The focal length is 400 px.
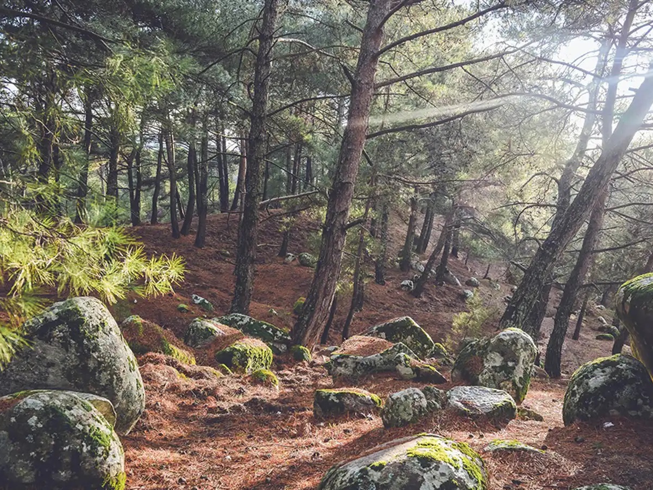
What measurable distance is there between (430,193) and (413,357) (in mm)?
10443

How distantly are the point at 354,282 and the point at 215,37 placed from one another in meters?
8.68

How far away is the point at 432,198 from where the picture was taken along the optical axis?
65.0 ft

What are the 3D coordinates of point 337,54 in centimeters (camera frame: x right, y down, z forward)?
(28, -474, 984)

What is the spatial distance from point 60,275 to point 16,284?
37 centimetres

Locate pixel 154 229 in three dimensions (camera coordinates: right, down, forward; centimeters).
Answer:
(-896, -82, 2040)

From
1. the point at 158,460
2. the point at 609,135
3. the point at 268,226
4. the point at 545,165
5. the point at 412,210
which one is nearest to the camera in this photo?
the point at 158,460

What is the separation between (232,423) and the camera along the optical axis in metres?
5.21

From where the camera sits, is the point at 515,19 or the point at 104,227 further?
the point at 515,19

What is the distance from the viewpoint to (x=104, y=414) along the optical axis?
3.74 meters

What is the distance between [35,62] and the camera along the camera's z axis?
10.1ft

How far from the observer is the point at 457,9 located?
798 centimetres

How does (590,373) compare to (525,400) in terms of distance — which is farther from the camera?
(525,400)

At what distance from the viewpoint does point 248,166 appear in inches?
363

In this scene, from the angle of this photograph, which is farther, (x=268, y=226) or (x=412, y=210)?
(x=268, y=226)

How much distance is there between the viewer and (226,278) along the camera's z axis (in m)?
17.1

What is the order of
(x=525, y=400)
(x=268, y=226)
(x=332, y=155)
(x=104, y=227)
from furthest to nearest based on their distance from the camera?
(x=268, y=226)
(x=332, y=155)
(x=525, y=400)
(x=104, y=227)

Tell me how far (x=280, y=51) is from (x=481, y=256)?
2029 cm

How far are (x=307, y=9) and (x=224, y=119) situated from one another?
3.87 m

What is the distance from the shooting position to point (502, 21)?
6.81m

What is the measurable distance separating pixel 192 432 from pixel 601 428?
4.69 metres

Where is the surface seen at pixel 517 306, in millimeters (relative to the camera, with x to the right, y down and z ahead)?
(4126, 1321, 8639)

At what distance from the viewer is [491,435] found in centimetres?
462
